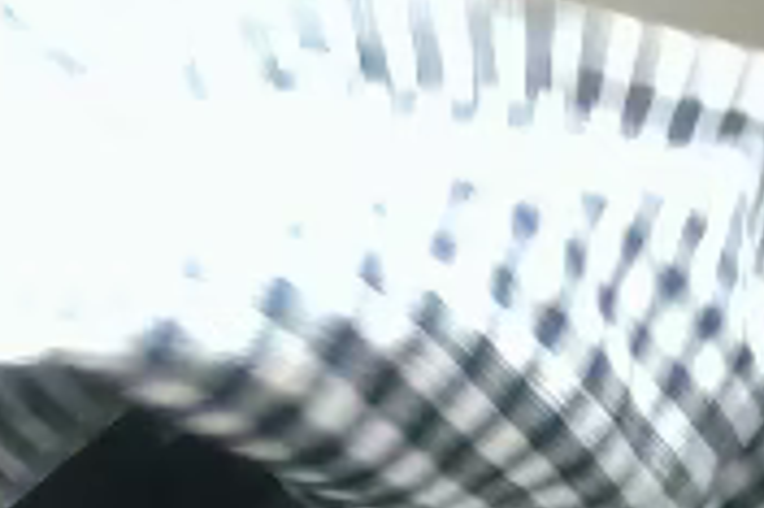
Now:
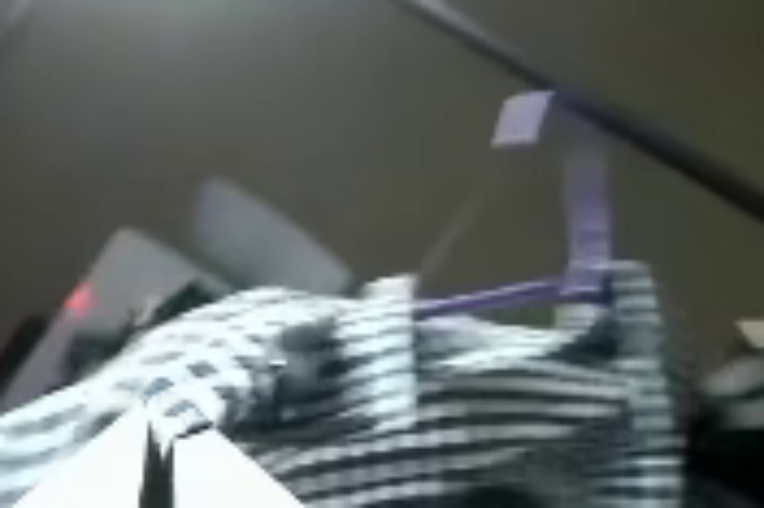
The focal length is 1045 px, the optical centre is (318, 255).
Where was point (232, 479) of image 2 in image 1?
on the gripper
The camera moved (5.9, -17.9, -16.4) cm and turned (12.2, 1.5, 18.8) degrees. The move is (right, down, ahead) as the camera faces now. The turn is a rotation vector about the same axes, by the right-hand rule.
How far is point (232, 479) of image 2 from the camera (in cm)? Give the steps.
Match in image 1: it moves with the camera, so can't triangulate
Depth ~ 12.9 cm
